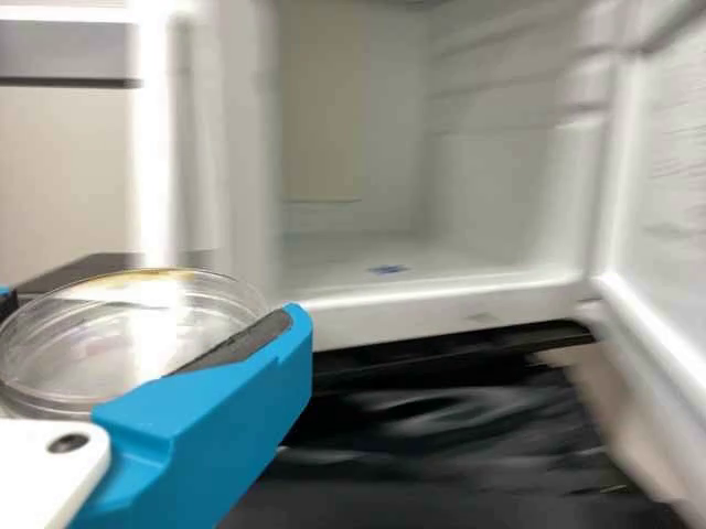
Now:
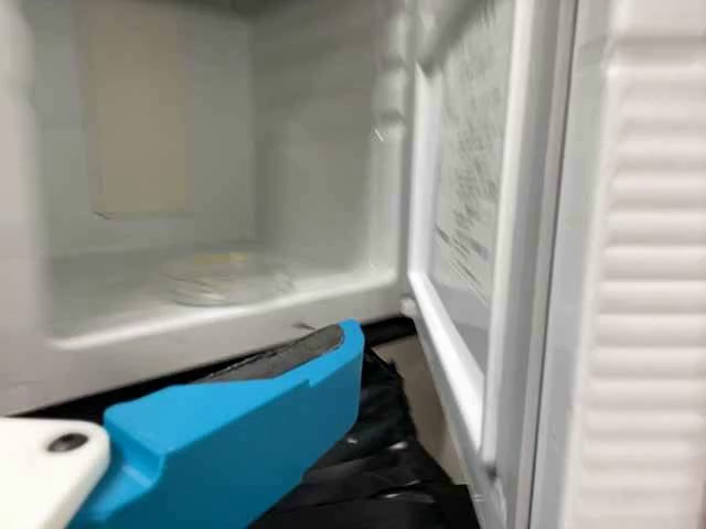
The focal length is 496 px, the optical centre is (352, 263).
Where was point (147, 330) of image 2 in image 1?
[342, 304]
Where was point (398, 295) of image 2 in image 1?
[577, 299]
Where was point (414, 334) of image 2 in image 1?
[590, 340]
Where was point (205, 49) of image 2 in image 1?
[386, 45]
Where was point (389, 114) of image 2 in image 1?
[581, 104]
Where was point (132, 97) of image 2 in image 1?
[319, 93]
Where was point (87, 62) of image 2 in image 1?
[284, 60]
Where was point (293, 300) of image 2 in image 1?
[471, 291]
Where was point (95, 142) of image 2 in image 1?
[284, 134]
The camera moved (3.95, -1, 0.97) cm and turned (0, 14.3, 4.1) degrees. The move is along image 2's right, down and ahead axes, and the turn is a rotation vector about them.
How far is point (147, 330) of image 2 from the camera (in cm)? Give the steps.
Match in image 1: (342, 304)
Lens distortion: small
Without the rotation = (342, 304) rotated by (0, -14.3, -4.1) degrees = (218, 311)
Shift in x = 218 − 147 = 71 px
Pixels from centre = 218 − 352 = -134 px
Depth = (focal length × move right − pixels from centre × move ahead) ÷ shift = (496 × 3.95 − (-134) × 0.97) ÷ 71 = (1959.2 − (-129.98)) ÷ 71 = 2089.18 ÷ 71 = 29.4 cm
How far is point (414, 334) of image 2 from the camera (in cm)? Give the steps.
Match in image 1: (590, 340)
Lens distortion: small
Without the rotation = (590, 340) rotated by (0, -14.3, -4.1) degrees = (456, 322)
Shift in x = 456 − 414 = 42 px
Pixels from centre = 456 − 352 = 104 px
Depth = (focal length × move right − pixels from centre × move ahead) ÷ shift = (496 × 3.95 − 104 × 0.97) ÷ 42 = (1959.2 − 100.88) ÷ 42 = 1858.32 ÷ 42 = 44.2 cm
